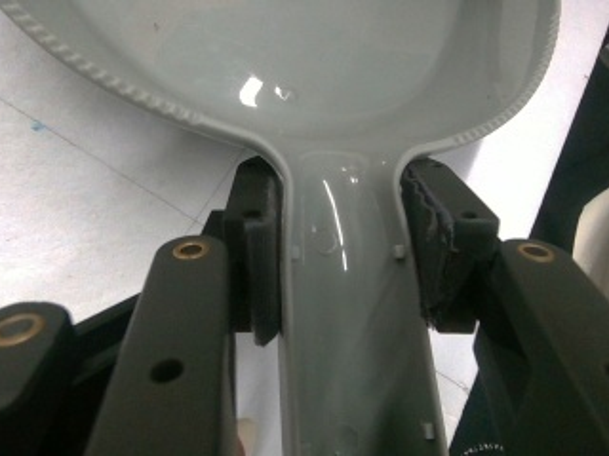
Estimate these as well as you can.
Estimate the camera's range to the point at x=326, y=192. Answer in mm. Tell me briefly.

Around 94 mm.

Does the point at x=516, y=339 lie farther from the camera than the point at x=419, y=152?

no

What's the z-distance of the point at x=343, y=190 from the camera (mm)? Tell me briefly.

95 mm, roughly.

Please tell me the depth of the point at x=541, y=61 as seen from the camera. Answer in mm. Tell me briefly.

About 113 mm from the camera.

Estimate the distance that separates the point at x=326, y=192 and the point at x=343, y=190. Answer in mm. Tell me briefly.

roughly 4 mm

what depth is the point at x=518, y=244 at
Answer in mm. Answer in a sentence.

It's roughly 79 mm from the lens.

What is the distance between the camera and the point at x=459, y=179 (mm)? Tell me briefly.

92 mm from the camera.

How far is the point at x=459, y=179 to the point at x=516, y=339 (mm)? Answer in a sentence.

It's about 38 mm.

